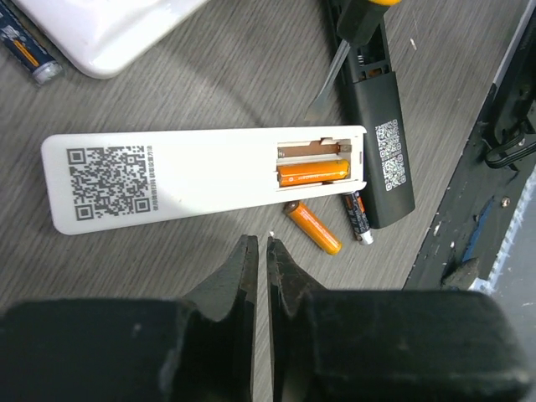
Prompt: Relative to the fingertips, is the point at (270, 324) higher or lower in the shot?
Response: Lower.

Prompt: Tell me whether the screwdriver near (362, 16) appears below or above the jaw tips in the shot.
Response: Above.

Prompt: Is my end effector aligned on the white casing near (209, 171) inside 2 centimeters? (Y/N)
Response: N.

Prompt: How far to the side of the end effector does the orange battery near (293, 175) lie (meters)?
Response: Right 0.015 meters.

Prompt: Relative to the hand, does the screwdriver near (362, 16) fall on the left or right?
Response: Right.

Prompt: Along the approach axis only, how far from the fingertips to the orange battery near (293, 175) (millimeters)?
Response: Approx. 29 millimeters.

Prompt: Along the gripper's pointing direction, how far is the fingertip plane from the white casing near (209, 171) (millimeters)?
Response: Approx. 16 millimeters.

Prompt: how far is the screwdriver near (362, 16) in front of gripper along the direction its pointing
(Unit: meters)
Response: Approx. 0.028 meters.

